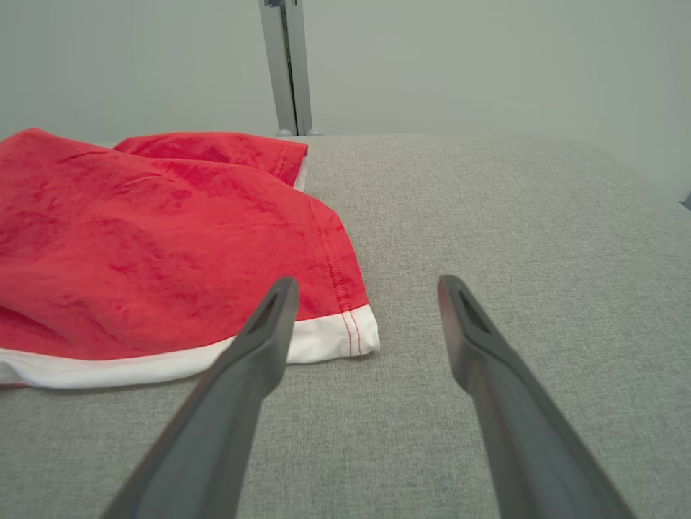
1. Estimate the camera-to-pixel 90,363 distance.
roughly 7.6 inches
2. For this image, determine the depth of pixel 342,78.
roughly 28.5 inches
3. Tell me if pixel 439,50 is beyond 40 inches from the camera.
nope
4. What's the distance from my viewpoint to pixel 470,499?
roughly 6.3 inches
